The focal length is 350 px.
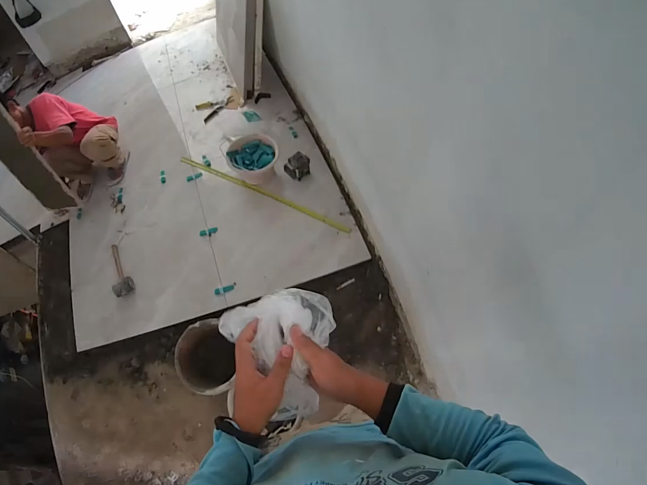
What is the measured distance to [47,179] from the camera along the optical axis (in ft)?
3.84

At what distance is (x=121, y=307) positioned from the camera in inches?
53.73

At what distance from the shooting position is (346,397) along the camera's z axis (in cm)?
43.2

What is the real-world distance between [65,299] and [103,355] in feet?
1.16

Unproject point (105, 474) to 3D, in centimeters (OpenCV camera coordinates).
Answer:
(-89.3, 102.5, 107.1)

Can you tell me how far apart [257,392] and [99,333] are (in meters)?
1.27

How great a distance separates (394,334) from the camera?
55.20 inches

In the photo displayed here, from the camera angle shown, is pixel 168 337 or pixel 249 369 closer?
pixel 249 369

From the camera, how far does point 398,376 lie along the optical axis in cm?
135.4

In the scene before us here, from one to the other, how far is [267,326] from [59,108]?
4.826ft

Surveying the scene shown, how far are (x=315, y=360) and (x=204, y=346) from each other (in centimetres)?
88.2

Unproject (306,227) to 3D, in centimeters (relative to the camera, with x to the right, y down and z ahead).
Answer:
(-7.2, -6.4, 154.9)

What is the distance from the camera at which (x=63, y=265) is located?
4.599ft

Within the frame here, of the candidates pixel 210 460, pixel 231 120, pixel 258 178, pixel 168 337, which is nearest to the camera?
pixel 210 460

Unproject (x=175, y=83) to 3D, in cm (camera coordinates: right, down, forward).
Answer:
(-89.4, -103.2, 194.2)

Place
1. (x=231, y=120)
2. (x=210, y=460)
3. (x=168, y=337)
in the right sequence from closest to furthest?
(x=210, y=460) < (x=168, y=337) < (x=231, y=120)

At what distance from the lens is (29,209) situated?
1.56 meters

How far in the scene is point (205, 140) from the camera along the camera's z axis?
1.76 meters

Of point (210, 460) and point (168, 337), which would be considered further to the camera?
point (168, 337)

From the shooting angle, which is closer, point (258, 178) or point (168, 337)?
point (168, 337)

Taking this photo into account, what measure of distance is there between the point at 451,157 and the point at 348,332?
0.93 metres

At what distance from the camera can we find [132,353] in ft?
4.30

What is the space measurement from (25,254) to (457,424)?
232.4cm
